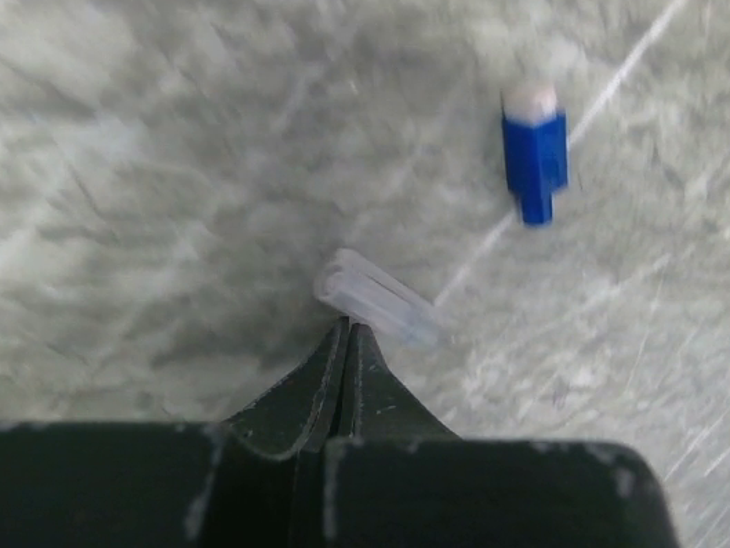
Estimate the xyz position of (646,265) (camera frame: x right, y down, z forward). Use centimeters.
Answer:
(10.9, -0.3, 20.7)

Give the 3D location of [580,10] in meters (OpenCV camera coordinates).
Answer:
(0.058, -0.071, 0.143)

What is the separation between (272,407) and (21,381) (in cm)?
7.0

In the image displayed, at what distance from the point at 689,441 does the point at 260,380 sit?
10.41 inches

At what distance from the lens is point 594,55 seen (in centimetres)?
15.2

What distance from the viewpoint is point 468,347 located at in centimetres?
18.0

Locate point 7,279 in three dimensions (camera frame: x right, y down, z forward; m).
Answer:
(-0.073, 0.001, 0.110)

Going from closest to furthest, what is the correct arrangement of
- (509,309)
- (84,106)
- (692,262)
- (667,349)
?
(84,106) → (509,309) → (692,262) → (667,349)

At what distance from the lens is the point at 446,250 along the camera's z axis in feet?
0.518

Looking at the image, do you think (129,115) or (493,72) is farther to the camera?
(493,72)

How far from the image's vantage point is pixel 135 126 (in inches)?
4.25

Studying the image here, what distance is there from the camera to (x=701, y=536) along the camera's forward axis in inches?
14.88

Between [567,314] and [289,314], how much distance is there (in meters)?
0.109

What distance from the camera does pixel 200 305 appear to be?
13.1cm

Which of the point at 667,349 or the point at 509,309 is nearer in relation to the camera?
the point at 509,309

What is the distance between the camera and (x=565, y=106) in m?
0.155

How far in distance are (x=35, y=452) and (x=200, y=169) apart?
0.092 metres

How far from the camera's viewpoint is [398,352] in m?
0.167

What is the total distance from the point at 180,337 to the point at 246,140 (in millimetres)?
50

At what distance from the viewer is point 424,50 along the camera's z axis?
12.8 cm

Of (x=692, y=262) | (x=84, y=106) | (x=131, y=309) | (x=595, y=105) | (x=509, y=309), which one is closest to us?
(x=84, y=106)

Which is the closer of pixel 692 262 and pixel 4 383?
pixel 4 383

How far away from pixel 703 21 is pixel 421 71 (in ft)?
0.338
